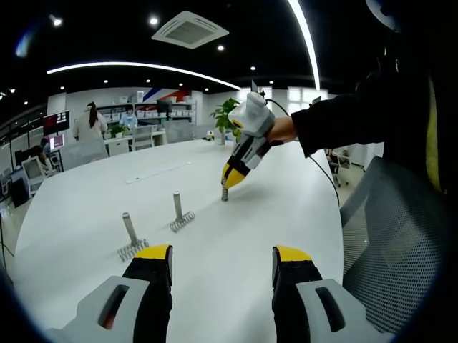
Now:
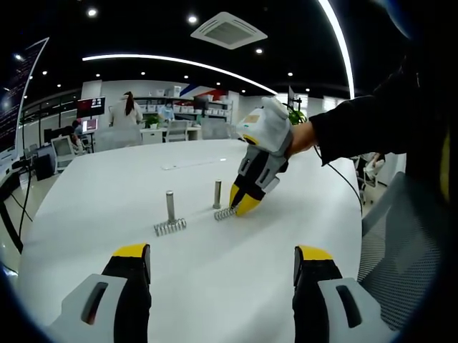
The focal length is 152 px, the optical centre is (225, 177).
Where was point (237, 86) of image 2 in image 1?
[200, 85]
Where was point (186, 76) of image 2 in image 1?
[148, 80]
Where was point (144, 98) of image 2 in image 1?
[108, 107]
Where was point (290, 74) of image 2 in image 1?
[252, 68]
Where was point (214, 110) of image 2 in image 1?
[178, 111]
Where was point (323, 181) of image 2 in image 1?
[293, 173]
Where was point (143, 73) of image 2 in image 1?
[106, 81]
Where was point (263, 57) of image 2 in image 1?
[225, 54]
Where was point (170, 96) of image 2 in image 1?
[134, 102]
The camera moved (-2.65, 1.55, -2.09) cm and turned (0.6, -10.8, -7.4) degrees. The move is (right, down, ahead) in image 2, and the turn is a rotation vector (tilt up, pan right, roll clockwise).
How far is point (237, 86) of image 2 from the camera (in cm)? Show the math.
In image 1: (200, 85)
Lens distortion: too large to triangulate
Estimated depth ≈ 595.1 cm
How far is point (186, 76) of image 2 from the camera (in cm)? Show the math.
In image 1: (148, 80)
Lens distortion: too large to triangulate
Estimated depth ≈ 475.2 cm
